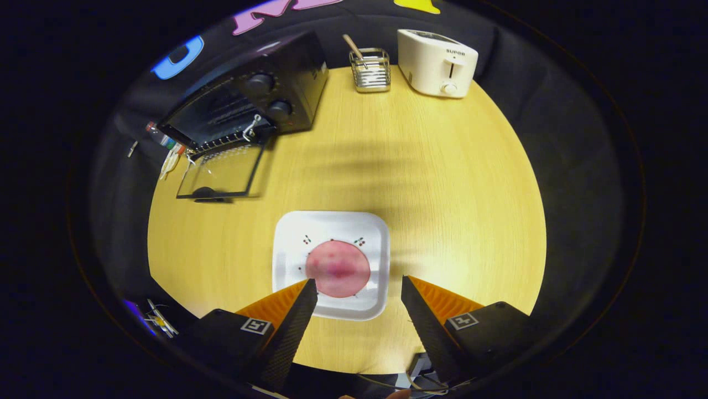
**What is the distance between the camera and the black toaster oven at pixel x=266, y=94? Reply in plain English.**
Close to 18.3 centimeters.

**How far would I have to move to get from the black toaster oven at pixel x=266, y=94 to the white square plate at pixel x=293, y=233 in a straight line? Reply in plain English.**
Close to 23.7 centimeters.

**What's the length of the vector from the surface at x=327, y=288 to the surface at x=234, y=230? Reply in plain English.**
20.0 centimeters

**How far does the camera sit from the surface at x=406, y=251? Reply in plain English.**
I'd estimate 22.8 centimeters.

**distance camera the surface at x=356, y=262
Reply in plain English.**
It's about 22.1 centimeters away.

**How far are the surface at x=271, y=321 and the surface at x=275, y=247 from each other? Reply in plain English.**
17.7 centimeters or so.

